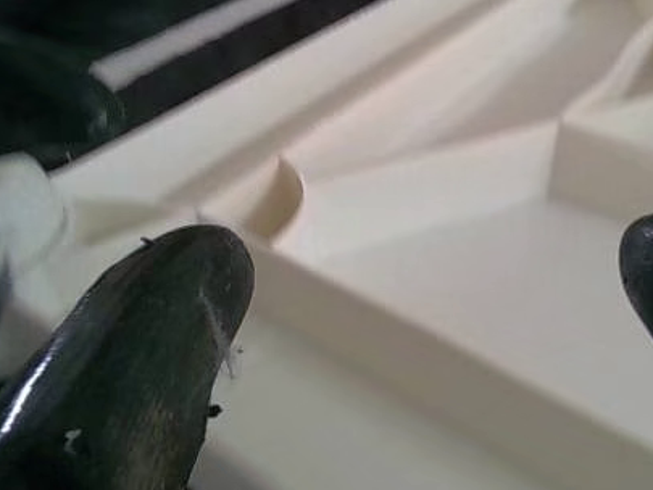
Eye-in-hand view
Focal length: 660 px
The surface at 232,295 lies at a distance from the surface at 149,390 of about 3 cm.
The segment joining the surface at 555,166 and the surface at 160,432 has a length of 19 cm.
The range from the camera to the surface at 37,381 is 7 cm.
